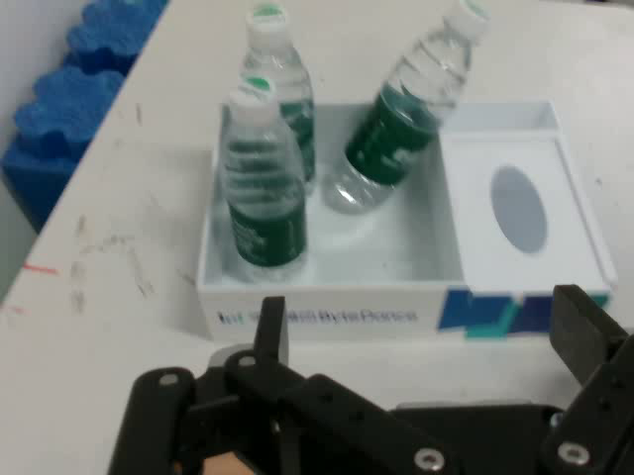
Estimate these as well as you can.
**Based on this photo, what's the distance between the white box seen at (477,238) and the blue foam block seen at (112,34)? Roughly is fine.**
around 0.58 m

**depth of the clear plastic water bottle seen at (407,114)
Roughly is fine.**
around 0.48 m

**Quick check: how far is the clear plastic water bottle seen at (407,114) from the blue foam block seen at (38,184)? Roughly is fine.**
around 0.48 m

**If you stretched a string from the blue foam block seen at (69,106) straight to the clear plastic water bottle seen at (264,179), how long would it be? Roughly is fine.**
around 0.41 m

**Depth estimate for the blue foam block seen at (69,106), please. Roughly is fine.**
around 0.71 m

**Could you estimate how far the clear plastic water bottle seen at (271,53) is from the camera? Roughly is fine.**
around 0.43 m

